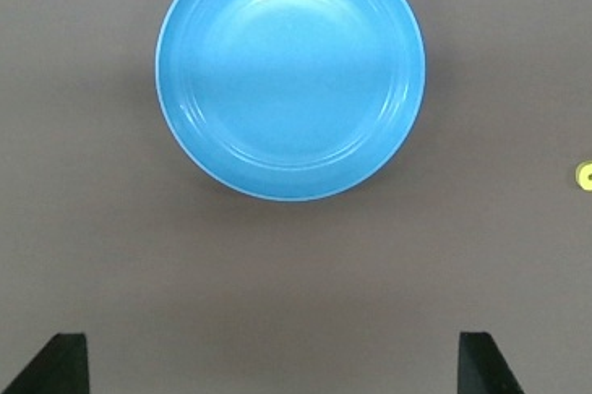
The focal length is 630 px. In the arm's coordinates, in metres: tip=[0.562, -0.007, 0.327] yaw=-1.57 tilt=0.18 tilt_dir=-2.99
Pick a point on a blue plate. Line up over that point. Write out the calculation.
Blue plate: at (289, 60)
Where the gripper would land: (287, 78)
Offset right in the picture ≈ 0.001 m
Offset up in the picture ≈ 0.013 m
Picture right, in the arm's axes = (cos(yaw), sin(yaw)) = (cos(-1.57), sin(-1.57)) = (0.001, -1.000)
Picture up, in the arm's axes = (-sin(yaw), cos(yaw)) = (1.000, 0.001)
Move = offset right × picture right + offset up × picture up = 0.001 × (0.001, -1.000) + 0.013 × (1.000, 0.001) = (0.013, -0.001) m
Target = tip + move = (0.562, -0.007) + (0.013, -0.001) = (0.575, -0.008) m
Length of the move = √(0.013² + (-0.001)²) = 0.013 m
Already lined up (within 0.02 m)? 0.013 < 0.02, so yes
